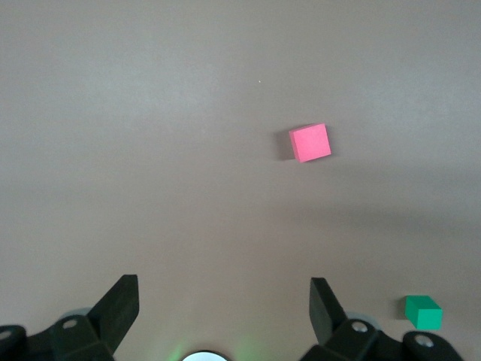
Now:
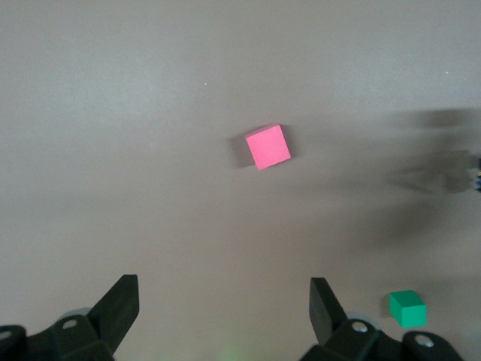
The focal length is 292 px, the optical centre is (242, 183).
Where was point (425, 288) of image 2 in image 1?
[442, 295]
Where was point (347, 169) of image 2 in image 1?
[379, 172]
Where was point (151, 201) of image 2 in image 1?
[196, 183]
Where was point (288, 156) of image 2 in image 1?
[329, 153]
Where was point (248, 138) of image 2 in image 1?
[294, 133]
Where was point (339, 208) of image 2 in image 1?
[367, 208]
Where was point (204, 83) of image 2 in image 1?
[258, 81]
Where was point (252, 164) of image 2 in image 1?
[294, 158]
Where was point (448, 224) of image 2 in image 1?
[469, 235]
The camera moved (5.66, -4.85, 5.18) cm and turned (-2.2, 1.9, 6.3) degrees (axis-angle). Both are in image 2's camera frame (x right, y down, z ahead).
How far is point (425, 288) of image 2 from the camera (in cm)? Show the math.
Match in image 1: (442, 295)
Lens distortion: small
Corrected for the turn = (442, 295) rotated by (2.2, -1.9, -6.3) degrees = (436, 259)
Shift in y = 259 - 288 = -29 px
Pixels from centre = 259 - 183 = 76 px
Depth = (focal length * move down - pixels from centre * move ahead) / shift = (292 * (-4.85) - 76 * 5.18) / (-29) = (-1416.2 - 393.68) / (-29) = -1809.88 / (-29) = 62.4 cm
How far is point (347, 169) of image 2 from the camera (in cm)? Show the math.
Match in image 1: (379, 172)
Lens distortion: small
Corrected for the turn = (379, 172) rotated by (2.2, -1.9, -6.3) degrees = (365, 147)
Shift in y = 147 - 169 = -22 px
Pixels from centre = 147 - 183 = -36 px
Depth = (focal length * move down - pixels from centre * move ahead) / shift = (292 * (-4.85) - (-36) * 5.18) / (-22) = (-1416.2 - (-186.48)) / (-22) = -1229.72 / (-22) = 55.9 cm
